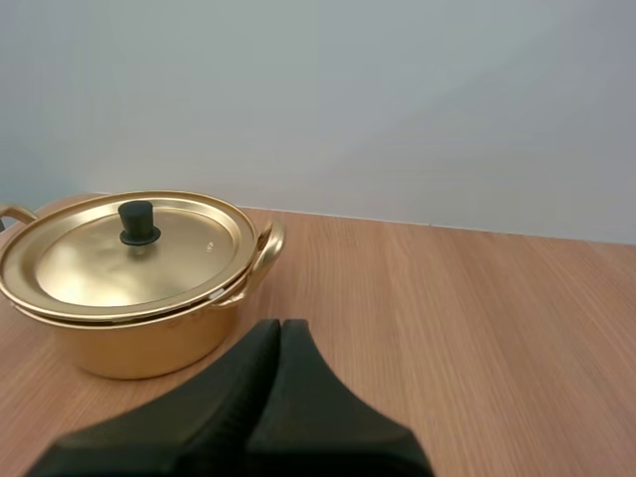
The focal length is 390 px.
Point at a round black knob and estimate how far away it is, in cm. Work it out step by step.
Pixel: (135, 213)
Edge pixels: (138, 201), (141, 245)
Size in the image = sqrt((141 - 138)**2 + (245 - 201)**2) = 44 px
True size ~ 2.9 cm
Distance from the camera = focal length * true size / size in the image = 390 * 2.9 / 44 = 25.7 cm
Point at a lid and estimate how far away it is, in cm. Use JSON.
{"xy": [117, 257], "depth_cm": 24.3}
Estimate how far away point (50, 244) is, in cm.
25.2
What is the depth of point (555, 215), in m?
0.487
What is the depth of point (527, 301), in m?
0.375
